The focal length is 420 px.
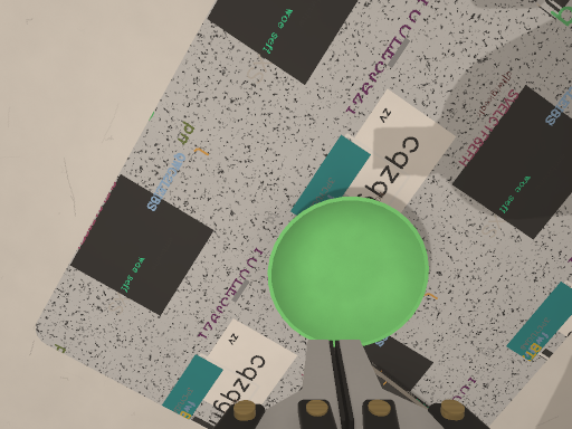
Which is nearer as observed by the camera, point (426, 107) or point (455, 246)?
point (426, 107)

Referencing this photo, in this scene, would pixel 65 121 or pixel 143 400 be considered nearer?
pixel 65 121

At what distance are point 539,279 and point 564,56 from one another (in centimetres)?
18.6

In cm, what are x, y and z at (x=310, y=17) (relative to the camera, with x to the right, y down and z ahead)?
(1.8, -14.9, 32.2)

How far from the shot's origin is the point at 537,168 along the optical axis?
0.35 metres

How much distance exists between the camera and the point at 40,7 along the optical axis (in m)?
0.32

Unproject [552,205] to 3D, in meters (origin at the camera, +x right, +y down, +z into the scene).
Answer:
(0.224, -0.008, 0.357)

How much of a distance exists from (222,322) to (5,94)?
0.26m

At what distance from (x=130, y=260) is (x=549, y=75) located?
374 millimetres

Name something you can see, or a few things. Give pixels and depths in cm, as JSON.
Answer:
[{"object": "bowl", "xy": [348, 270], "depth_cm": 36.6}]

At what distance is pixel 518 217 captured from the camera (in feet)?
1.18

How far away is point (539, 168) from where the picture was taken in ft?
1.15

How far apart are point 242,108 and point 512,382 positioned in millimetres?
350

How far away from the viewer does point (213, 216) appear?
358 millimetres

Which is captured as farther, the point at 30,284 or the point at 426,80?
the point at 30,284

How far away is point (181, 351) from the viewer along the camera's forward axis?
0.39 metres

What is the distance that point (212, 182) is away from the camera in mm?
351

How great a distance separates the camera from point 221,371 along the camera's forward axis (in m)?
0.39
